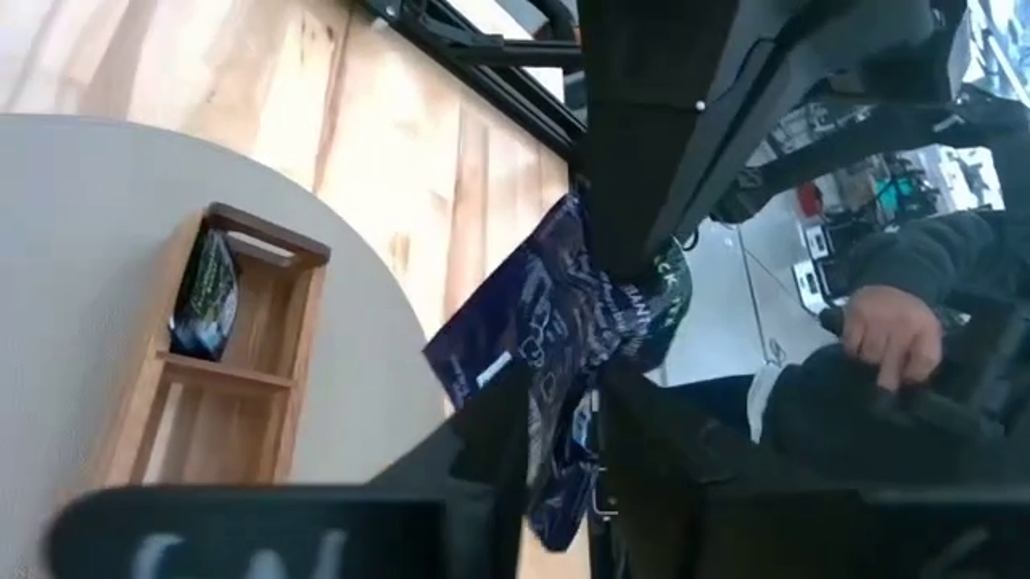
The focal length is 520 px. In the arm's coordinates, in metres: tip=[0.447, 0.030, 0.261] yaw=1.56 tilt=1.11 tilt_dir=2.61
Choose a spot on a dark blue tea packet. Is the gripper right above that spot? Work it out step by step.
Dark blue tea packet: pixel (539, 348)
Spot straight below the gripper: (177, 516)
Error right in the image ~ 0.005 m
Error up in the image ~ 0.014 m
Image right, in the arm's axes = (cos(yaw), sin(yaw)) = (cos(1.56), sin(1.56)) = (0.011, 1.000)
Image up, in the arm's axes = (-sin(yaw), cos(yaw)) = (-1.000, 0.011)
Move = error right * image right + error up * image up = 0.005 * (0.011, 1.000) + 0.014 * (-1.000, 0.011) = (-0.014, 0.005) m
Goal = tip + move = (0.447, 0.030) + (-0.014, 0.005) = (0.433, 0.035) m
Length of the move = sqrt((-0.014)**2 + 0.005**2) = 0.015 m
Lined up (within 0.02 m)? 0.015 < 0.02, so yes
